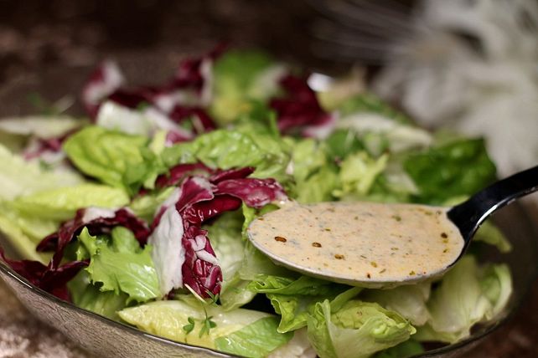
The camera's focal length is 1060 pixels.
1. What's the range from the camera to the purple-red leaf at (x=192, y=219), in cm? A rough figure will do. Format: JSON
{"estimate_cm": 33}
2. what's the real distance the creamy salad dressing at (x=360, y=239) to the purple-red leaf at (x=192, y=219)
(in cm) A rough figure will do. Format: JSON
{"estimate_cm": 5}
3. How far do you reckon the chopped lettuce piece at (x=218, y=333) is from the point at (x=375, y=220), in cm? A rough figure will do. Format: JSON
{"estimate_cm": 6}
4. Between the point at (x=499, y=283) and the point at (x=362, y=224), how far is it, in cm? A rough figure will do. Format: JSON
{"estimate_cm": 6}
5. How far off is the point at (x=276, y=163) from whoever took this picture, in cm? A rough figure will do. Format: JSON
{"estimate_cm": 36}
